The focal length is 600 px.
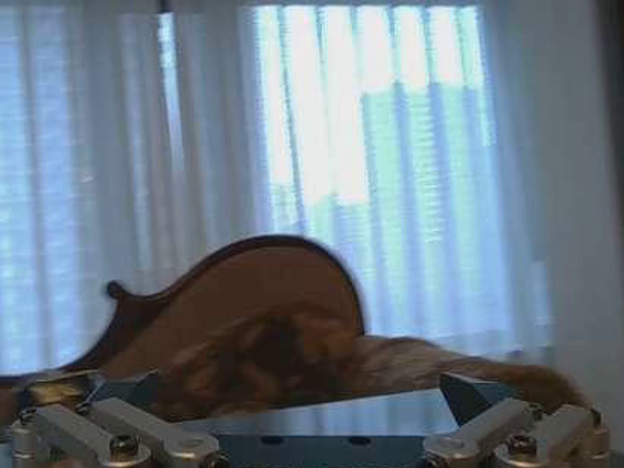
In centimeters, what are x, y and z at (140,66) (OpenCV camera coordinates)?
(-72.7, -71.2, 248.6)

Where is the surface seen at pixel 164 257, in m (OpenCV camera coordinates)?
(-0.614, 0.098, 2.444)

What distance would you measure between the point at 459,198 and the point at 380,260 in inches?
19.29

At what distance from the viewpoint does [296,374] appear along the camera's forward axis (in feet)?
5.317

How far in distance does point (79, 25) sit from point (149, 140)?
22.00 inches

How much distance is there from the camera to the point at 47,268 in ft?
7.582

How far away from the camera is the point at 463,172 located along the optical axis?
2.831 meters

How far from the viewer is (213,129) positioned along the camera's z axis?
2.564 m

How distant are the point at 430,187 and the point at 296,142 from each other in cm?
65.4

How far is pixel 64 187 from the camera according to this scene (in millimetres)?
2354

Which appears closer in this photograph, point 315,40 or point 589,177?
point 589,177

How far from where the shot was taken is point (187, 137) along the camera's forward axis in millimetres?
2526

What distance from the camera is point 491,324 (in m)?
2.798

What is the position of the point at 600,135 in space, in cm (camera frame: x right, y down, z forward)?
(93.1, -31.6, 198.1)

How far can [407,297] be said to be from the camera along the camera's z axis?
270.4cm

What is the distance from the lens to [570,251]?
216.8cm

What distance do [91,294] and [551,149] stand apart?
1.848 m

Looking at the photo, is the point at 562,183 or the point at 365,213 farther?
the point at 365,213

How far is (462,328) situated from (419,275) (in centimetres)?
31.8

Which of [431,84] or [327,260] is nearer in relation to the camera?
[327,260]

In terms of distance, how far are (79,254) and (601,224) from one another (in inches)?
75.77
